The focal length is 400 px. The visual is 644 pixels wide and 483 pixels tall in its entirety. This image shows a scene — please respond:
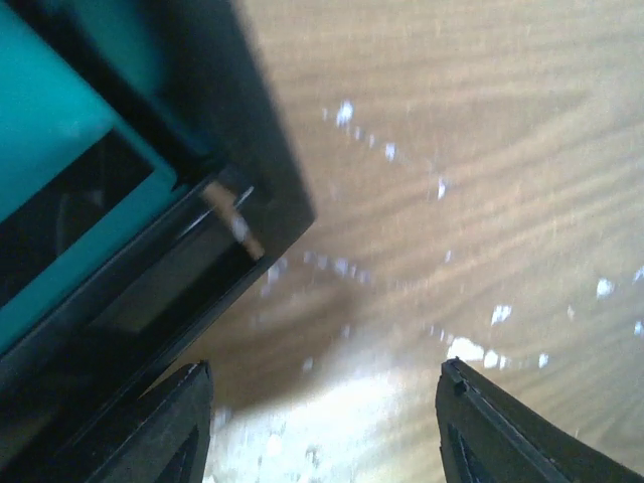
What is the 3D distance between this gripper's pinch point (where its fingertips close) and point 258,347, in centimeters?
2.5

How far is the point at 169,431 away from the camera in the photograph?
7.4cm

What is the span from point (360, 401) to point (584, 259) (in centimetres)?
10.0

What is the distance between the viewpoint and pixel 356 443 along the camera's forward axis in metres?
0.12

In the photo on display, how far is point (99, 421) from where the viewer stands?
0.10 meters

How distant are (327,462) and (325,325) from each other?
0.138 ft

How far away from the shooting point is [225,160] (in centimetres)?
10.5

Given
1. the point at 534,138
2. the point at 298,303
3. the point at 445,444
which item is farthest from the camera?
the point at 534,138

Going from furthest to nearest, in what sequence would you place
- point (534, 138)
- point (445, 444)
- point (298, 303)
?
point (534, 138) > point (298, 303) > point (445, 444)

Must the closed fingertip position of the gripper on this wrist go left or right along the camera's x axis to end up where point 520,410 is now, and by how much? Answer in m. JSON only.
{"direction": "right", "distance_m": 0.034}

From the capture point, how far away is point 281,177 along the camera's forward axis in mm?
111

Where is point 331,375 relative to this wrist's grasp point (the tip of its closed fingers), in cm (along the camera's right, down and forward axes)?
(0.3, 0.5, 2.3)

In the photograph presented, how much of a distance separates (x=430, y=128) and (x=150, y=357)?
4.17 inches

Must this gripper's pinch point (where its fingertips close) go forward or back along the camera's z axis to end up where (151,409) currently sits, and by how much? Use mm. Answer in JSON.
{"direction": "back", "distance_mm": 25}

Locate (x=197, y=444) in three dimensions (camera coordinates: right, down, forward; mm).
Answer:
(-28, 46, 90)

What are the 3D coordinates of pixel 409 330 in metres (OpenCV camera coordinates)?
(0.028, 0.027, 0.126)

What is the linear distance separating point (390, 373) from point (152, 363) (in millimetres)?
70

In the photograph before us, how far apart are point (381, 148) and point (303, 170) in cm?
2.6

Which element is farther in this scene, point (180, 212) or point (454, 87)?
point (454, 87)

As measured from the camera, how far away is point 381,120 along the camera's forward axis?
121 millimetres

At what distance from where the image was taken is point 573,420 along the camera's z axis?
0.15 m

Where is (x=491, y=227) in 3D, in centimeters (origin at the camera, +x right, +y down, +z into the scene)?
(5.8, -0.6, 13.4)

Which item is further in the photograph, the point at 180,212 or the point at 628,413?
the point at 628,413

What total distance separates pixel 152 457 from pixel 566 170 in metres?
0.15

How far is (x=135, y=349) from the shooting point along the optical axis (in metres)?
0.10

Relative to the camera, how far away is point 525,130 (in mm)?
138
